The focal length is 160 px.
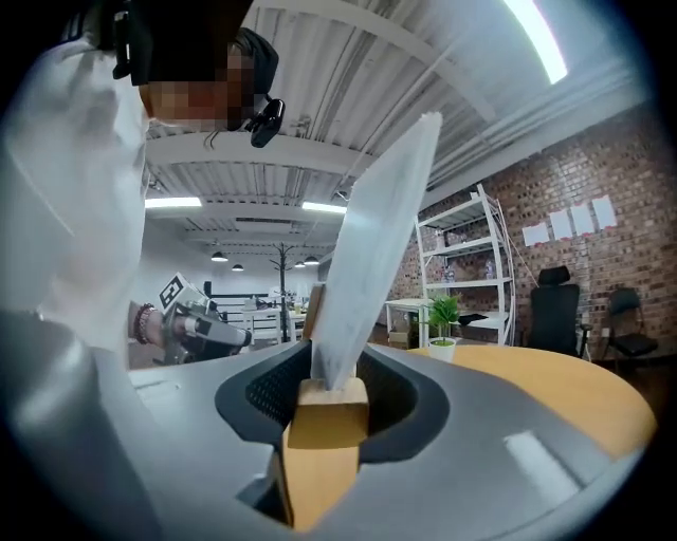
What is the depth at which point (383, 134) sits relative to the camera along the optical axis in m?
1.742

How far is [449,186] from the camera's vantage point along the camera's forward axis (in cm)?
211.6

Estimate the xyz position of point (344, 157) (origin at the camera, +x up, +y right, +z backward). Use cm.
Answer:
(148.2, 10.1, -194.4)

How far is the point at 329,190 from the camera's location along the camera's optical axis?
309.6 centimetres

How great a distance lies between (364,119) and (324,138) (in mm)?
594

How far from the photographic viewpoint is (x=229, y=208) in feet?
10.182

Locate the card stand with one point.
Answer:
(326, 407)

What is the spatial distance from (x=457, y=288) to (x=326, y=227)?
384.7 cm

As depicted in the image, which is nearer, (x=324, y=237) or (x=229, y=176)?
(x=229, y=176)

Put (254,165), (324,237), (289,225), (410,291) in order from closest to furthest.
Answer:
(254,165) < (410,291) < (289,225) < (324,237)

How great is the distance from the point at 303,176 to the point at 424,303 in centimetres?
283.9

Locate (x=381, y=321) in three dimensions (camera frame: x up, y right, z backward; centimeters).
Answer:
(-142.2, 111.8, -380.9)

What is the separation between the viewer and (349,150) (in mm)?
1982

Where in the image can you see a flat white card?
[373,244]

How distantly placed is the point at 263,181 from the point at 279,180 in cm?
30.3

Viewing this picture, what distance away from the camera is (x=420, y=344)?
1.975 meters

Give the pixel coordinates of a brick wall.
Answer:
(592, 179)

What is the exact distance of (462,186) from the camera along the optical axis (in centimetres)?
189.4

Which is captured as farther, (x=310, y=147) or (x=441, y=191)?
(x=441, y=191)

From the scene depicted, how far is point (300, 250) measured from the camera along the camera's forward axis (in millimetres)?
5644
